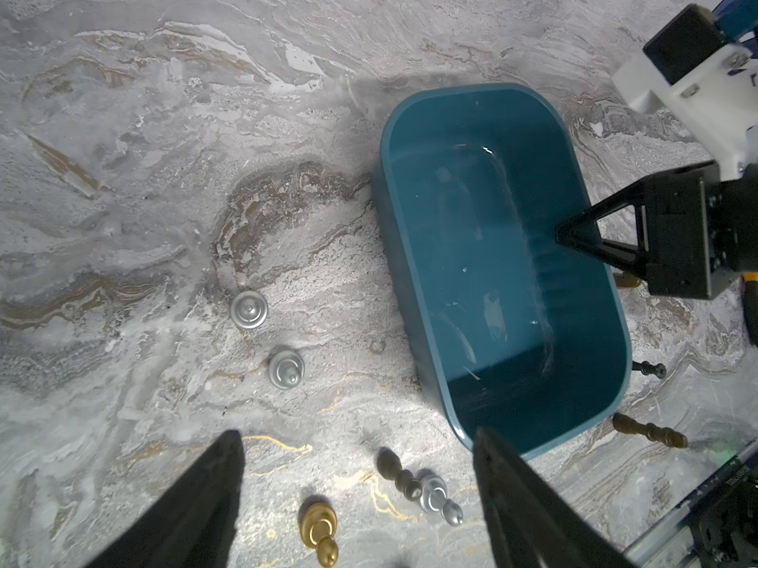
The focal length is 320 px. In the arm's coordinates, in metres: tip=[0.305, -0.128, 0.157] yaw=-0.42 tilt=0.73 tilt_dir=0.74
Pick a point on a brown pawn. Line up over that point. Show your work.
Brown pawn: pixel (391, 470)
Where the gripper would land: (298, 383)
Gap right in the picture ~ 0.067 m
Gap up in the picture ~ -0.059 m
Picture right, in the arm's axes = (cos(yaw), sin(yaw)) = (cos(-0.42), sin(-0.42)) = (0.913, -0.408)
Picture up, in the arm's axes = (-sin(yaw), cos(yaw)) = (0.408, 0.913)
Move = gap right * picture right + gap up * picture up = 0.067 * (0.913, -0.408) + (-0.059) * (0.408, 0.913) = (0.037, -0.081) m
Target = tip + move = (0.305, -0.128) + (0.037, -0.081) = (0.342, -0.209) m
Length of the move = sqrt(0.037**2 + (-0.081)**2) = 0.089 m
Lined up before moving (within 0.02 m)? 0.089 >= 0.02, so no
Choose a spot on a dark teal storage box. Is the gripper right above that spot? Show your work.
Dark teal storage box: pixel (511, 306)
Where the gripper would land: (298, 383)
Gap right in the picture ~ 0.195 m
Gap up in the picture ~ 0.052 m
Picture right, in the arm's axes = (cos(yaw), sin(yaw)) = (cos(-0.42), sin(-0.42)) = (0.913, -0.408)
Picture up, in the arm's axes = (-sin(yaw), cos(yaw)) = (0.408, 0.913)
Move = gap right * picture right + gap up * picture up = 0.195 * (0.913, -0.408) + 0.052 * (0.408, 0.913) = (0.199, -0.032) m
Target = tip + move = (0.305, -0.128) + (0.199, -0.032) = (0.504, -0.160) m
Length of the move = sqrt(0.199**2 + (-0.032)**2) = 0.202 m
Lined up (within 0.02 m)? 0.202 >= 0.02, so no
